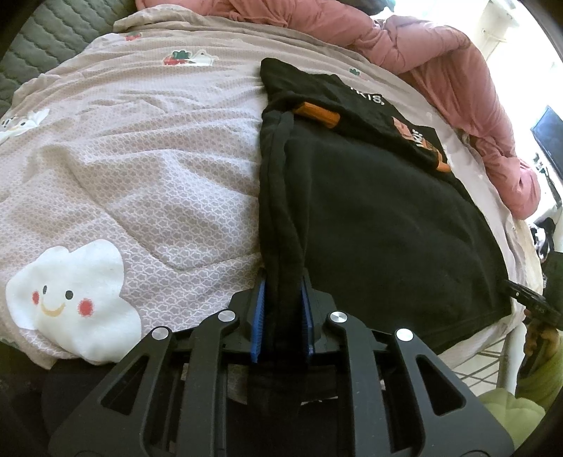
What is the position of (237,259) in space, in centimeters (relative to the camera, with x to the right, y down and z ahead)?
(-2.3, 1.9, 11.2)

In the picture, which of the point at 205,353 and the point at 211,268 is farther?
the point at 211,268

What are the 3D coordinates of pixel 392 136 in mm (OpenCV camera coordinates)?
(146, -116, 242)

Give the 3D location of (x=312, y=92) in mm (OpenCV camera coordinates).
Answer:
(42, -179, 253)

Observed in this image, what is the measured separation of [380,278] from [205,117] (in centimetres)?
18.9

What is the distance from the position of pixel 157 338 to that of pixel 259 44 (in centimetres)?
55.7

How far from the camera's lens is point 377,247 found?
0.486 feet

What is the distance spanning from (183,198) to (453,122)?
0.886 metres

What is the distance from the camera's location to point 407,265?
0.489 ft

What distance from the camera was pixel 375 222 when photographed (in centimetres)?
15.9

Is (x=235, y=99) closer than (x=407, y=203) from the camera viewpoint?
No

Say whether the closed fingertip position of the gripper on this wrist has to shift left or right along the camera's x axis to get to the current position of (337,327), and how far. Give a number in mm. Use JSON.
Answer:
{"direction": "right", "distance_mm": 21}

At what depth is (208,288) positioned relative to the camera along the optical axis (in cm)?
9.9

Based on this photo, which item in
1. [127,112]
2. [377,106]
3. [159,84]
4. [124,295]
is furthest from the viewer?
[377,106]

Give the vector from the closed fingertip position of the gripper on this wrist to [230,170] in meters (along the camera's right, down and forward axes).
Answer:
(-0.033, -0.070, 0.005)

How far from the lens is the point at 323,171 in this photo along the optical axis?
16.4 cm

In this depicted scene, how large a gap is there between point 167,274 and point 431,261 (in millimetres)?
203

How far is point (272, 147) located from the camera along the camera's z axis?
0.501 ft

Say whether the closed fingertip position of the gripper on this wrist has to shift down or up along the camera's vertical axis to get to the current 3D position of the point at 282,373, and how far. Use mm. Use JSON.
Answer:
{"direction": "down", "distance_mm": 36}

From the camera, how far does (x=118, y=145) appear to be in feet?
0.367

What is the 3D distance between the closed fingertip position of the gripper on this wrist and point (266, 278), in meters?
0.026

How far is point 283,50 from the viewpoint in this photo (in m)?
0.379

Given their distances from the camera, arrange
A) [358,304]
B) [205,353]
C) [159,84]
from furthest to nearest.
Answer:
[159,84] → [358,304] → [205,353]

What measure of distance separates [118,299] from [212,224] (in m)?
0.063

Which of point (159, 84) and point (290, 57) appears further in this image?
point (290, 57)

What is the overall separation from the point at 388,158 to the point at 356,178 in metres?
0.087

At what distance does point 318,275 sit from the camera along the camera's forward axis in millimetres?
124
